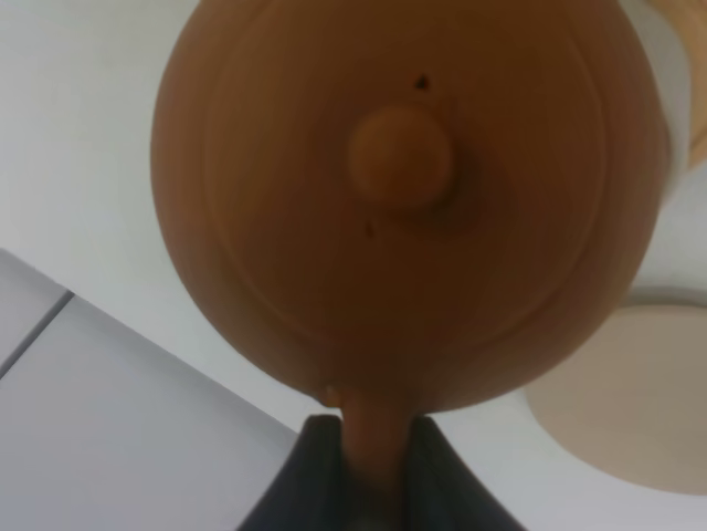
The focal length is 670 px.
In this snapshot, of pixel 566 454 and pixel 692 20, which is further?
pixel 566 454

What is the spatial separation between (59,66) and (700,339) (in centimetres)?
22.8

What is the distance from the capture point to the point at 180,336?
321 mm

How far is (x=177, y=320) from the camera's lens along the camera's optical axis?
31.3 centimetres

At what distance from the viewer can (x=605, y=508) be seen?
299mm

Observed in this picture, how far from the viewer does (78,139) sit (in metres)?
0.251

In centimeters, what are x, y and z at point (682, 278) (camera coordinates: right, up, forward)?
(10.6, -0.5, 21.7)

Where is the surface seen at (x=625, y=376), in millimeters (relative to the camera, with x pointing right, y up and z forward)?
(93, -39, 230)

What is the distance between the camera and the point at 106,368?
0.322 m

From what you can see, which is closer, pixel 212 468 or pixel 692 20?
pixel 692 20

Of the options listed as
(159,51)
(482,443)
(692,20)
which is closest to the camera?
(692,20)

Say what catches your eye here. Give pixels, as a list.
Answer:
- lid knob (400,160)

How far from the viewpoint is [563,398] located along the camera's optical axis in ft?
0.799

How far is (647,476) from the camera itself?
0.259 metres

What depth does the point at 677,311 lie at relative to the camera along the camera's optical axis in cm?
21.5

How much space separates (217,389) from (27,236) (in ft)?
0.375

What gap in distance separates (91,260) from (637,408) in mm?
231

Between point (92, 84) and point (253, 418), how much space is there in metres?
0.184
